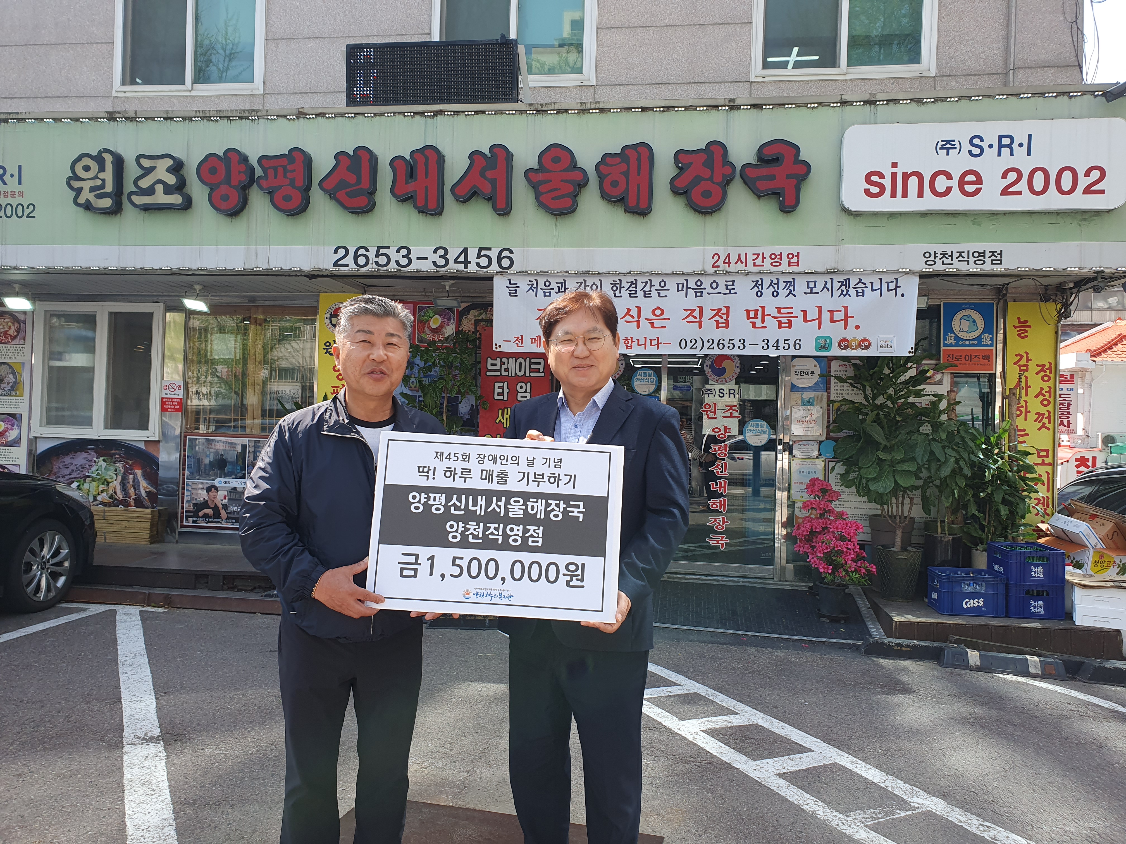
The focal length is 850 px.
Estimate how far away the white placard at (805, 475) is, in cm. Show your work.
Opposite edges: (803, 459), (803, 500)
True size ≈ 35.2 cm
Size in pixels = 500 − 459 = 41 px
Distance = focal length × true size ÷ size in pixels = 850 × 35.2 ÷ 41 = 729.8 cm
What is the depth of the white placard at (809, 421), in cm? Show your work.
Opposite edges: (791, 422), (824, 422)
True size ≈ 28.0 cm
Size in pixels = 824 − 791 = 33 px
Distance = focal length × true size ÷ size in pixels = 850 × 28.0 ÷ 33 = 721.2 cm
